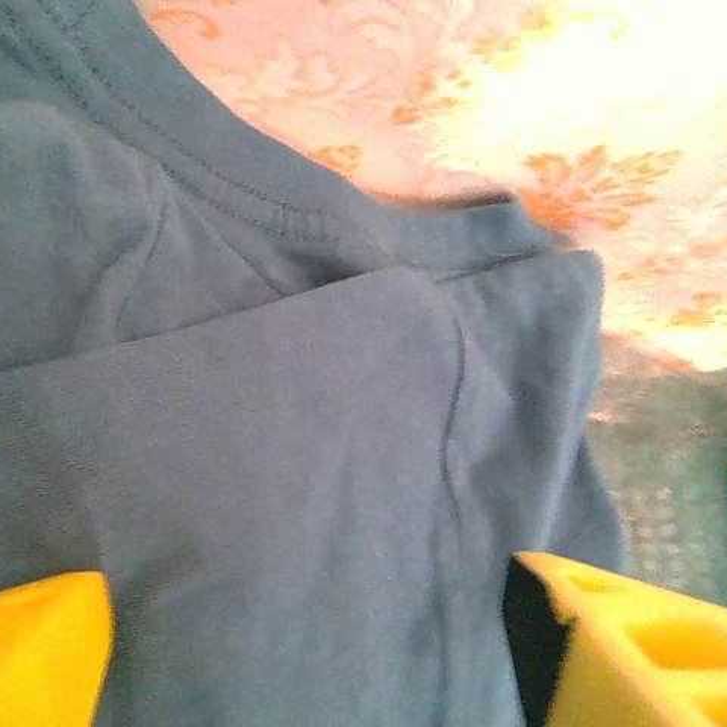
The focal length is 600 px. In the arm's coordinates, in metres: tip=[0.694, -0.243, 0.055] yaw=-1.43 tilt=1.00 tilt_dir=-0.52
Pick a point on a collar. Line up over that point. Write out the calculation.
Collar: pixel (274, 205)
Going straight down, the gripper lands at: (219, 578)
Offset right in the picture ≈ 0.014 m
Offset up in the picture ≈ 0.084 m
Picture right, in the arm's axes = (cos(yaw), sin(yaw)) = (cos(-1.43), sin(-1.43)) = (0.140, -0.990)
Picture up, in the arm's axes = (-sin(yaw), cos(yaw)) = (0.990, 0.140)
Move = offset right × picture right + offset up × picture up = 0.014 × (0.140, -0.990) + 0.084 × (0.990, 0.140) = (0.085, -0.002) m
Target = tip + move = (0.694, -0.243) + (0.085, -0.002) = (0.779, -0.245) m
Distance to move = √(0.085² + (-0.002)²) = 0.085 m
Lined up to begin with (within 0.02 m)? 0.085 ≥ 0.02, so no
